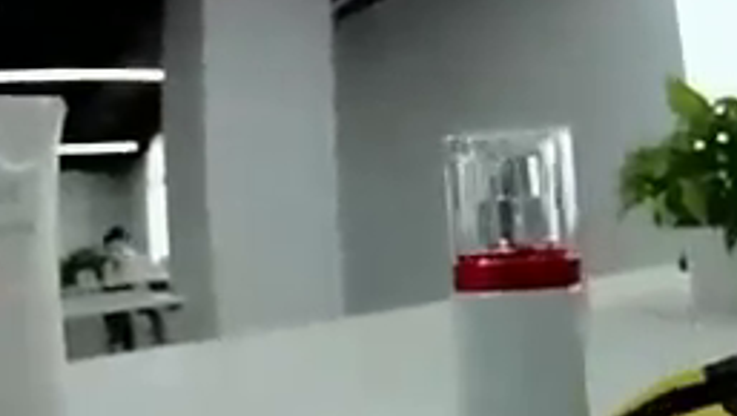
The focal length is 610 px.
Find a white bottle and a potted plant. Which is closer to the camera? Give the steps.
White bottle: pixel (520, 296), depth ≈ 17.3 cm
Potted plant: pixel (724, 182), depth ≈ 87.7 cm
Comparison: 17.3 < 87.7
Closer to the camera: white bottle
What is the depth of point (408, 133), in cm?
370.5
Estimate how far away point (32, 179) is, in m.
0.14
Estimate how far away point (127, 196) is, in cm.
467.2
